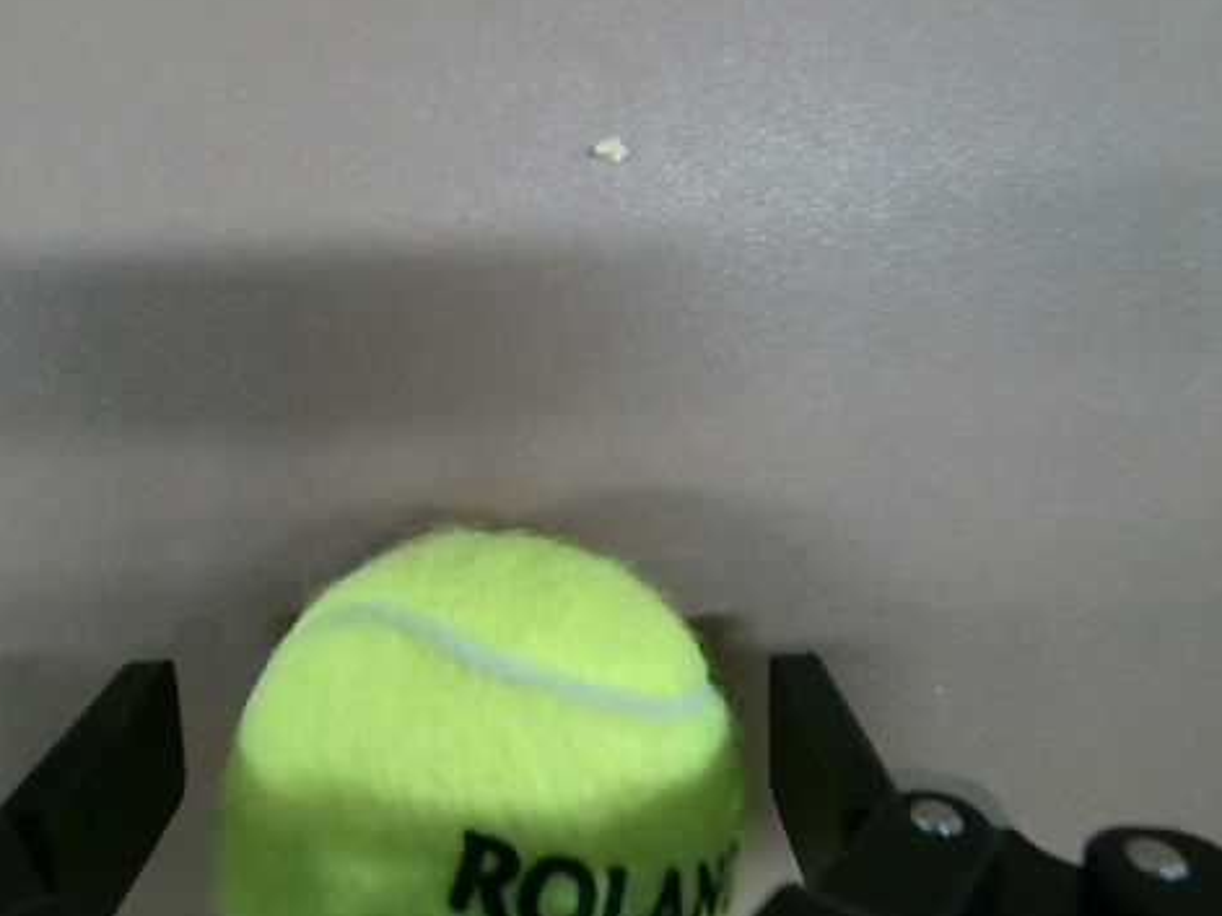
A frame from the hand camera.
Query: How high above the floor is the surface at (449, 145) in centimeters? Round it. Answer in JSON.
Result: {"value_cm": 0}
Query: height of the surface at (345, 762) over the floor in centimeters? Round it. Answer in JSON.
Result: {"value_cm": 5}
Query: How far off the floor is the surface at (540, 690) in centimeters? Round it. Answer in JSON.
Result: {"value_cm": 5}
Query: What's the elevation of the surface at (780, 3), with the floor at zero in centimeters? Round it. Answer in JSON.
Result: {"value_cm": 0}
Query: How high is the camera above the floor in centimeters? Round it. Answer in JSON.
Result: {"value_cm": 16}
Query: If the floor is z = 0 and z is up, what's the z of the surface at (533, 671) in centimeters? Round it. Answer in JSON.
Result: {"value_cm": 5}
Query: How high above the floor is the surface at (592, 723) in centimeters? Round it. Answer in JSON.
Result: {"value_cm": 5}
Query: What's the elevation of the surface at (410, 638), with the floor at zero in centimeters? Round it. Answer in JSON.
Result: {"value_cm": 4}
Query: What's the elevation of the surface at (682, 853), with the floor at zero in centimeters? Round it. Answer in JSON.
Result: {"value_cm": 5}
